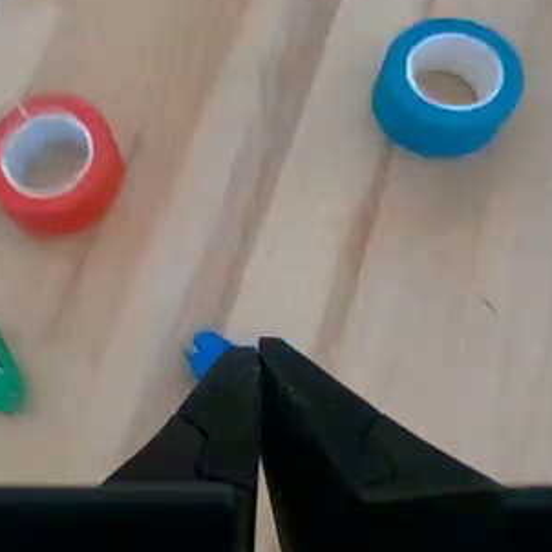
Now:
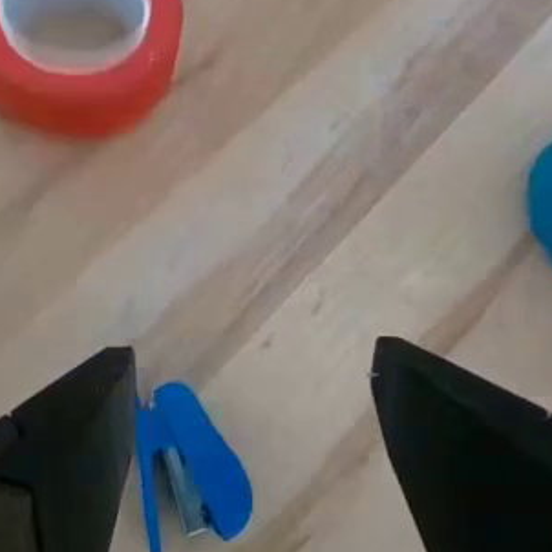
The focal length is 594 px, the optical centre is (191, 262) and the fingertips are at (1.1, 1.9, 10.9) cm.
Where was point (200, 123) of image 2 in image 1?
[151, 178]
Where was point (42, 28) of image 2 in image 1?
[35, 174]
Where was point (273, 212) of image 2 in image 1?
[222, 204]
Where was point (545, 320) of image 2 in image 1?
[420, 192]
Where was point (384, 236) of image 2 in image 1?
[296, 185]
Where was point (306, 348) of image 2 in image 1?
[277, 277]
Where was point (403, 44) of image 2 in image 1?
[255, 59]
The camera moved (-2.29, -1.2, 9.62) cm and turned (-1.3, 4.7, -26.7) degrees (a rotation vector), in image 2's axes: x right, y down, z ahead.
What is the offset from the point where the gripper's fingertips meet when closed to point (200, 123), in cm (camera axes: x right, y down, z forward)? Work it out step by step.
Same point in image 1: (151, 178)
Lens distortion: small
Corrected for the turn = (151, 178) rotated by (1.3, -4.7, 26.7) degrees = (149, 144)
Disparity in x = 149 - 200 = -51 px
Pixels from centre = 149 - 191 = -42 px
Depth = (focal length · move right - pixels from centre · move ahead) / disparity = (594 · (-2.29) - (-42) · 9.62) / (-51) = (-1360.26 - (-404.04)) / (-51) = -956.22 / (-51) = 18.7 cm
Right of the camera = (x - centre x) · depth / focal length = (200 - 191) · 18.7 / 594 = 0.3 cm
Down from the camera = (y - centre y) · depth / focal length = (123 - 262) · 18.7 / 594 = -4.4 cm
From the fingertips = (right, down, depth) - fingertips = (0.3, -4.4, 18.7) - (1.1, 1.9, 10.9) = (-0.8, -6.3, 7.8) cm
Between the fingers? no
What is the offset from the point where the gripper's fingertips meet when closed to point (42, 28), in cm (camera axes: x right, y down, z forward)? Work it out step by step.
Same point in image 1: (35, 174)
Lens distortion: small
Corrected for the turn = (35, 174) rotated by (1.3, -4.7, 26.7) degrees = (44, 85)
Disparity in y = 85 - 28 = 57 px
Pixels from centre = 85 - 262 = -177 px
Depth = (focal length · move down - pixels from centre · move ahead) / disparity = (594 · (-1.2) - (-177) · 9.62) / 57 = (-712.8 - (-1702.74)) / 57 = 989.94 / 57 = 17.4 cm
Right of the camera = (x - centre x) · depth / focal length = (42 - 191) · 17.4 / 594 = -4.4 cm
Down from the camera = (y - centre y) · depth / focal length = (28 - 262) · 17.4 / 594 = -6.9 cm
From the fingertips = (right, down, depth) - fingertips = (-4.4, -6.9, 17.4) - (1.1, 1.9, 10.9) = (-5.5, -8.8, 6.5) cm
Between the fingers? no
